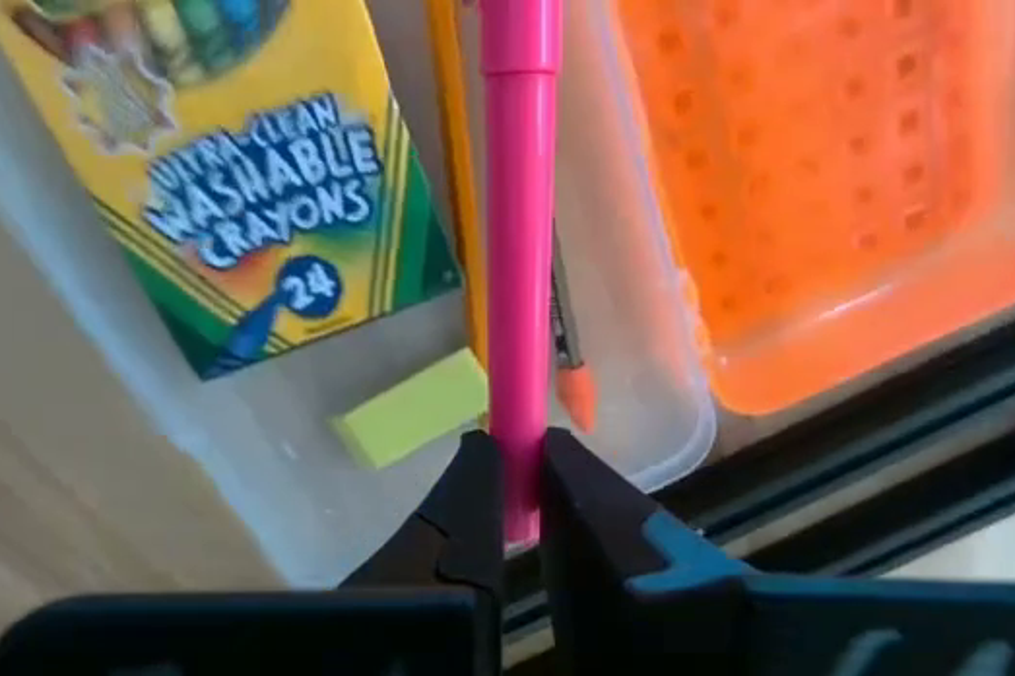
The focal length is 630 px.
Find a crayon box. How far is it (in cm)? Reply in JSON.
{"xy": [216, 100], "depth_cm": 13.4}
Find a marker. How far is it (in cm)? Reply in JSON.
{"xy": [573, 377], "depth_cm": 21.1}
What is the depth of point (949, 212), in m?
0.211
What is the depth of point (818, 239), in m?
0.206
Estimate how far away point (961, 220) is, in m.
0.213
